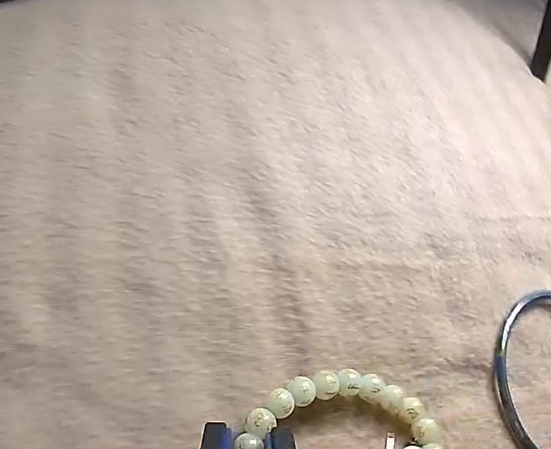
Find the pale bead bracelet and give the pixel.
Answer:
(361, 385)

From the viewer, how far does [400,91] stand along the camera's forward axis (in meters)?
0.226

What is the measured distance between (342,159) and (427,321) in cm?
6.7

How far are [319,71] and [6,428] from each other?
18.0cm

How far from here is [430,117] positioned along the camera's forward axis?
222mm

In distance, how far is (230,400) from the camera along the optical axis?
0.434 ft

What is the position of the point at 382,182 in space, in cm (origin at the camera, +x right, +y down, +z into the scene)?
(3.9, -1.6, 19.0)

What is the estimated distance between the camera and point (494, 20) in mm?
310

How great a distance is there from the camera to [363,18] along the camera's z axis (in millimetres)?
255

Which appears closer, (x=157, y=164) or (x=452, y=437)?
(x=452, y=437)

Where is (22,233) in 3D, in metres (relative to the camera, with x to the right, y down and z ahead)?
(-0.075, 0.001, 0.142)

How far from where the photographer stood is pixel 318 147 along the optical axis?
0.191 metres

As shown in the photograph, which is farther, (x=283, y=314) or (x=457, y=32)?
(x=457, y=32)

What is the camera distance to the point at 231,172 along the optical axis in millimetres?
174

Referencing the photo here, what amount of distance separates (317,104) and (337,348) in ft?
0.332

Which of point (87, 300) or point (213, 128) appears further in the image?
point (213, 128)

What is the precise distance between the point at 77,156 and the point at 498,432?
165mm

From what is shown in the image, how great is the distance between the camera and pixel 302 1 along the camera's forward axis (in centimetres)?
24.9
